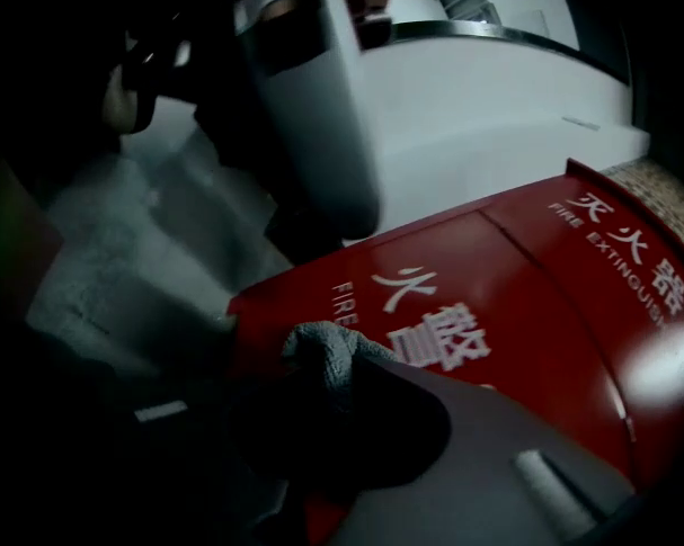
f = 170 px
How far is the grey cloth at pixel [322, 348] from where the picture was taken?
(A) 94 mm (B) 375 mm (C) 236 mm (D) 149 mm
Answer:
A
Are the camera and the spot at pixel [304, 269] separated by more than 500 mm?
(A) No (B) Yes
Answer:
A
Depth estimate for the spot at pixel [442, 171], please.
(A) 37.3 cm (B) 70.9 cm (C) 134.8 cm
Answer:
A
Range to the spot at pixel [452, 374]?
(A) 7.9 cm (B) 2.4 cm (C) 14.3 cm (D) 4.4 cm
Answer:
A
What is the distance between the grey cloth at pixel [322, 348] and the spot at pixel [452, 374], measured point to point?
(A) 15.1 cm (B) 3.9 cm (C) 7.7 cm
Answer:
C
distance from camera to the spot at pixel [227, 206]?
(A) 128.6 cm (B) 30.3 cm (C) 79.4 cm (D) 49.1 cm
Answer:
B
